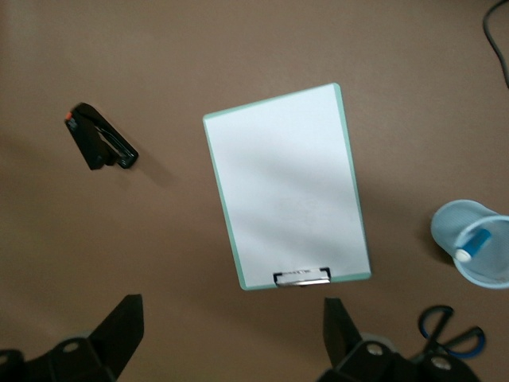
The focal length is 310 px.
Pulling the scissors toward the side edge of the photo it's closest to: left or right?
right

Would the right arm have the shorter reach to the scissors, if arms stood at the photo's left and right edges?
yes

